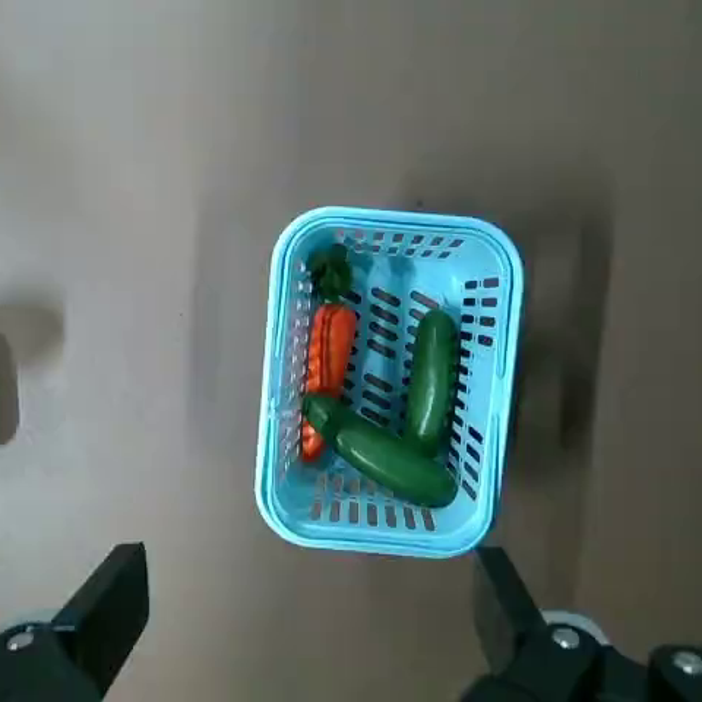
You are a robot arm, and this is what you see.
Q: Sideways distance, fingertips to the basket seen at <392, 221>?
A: 0.044 meters to the right
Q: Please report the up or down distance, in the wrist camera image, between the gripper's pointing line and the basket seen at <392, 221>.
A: 0.123 meters up
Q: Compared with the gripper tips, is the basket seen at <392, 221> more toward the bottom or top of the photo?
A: top
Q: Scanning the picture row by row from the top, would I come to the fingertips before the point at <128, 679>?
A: yes
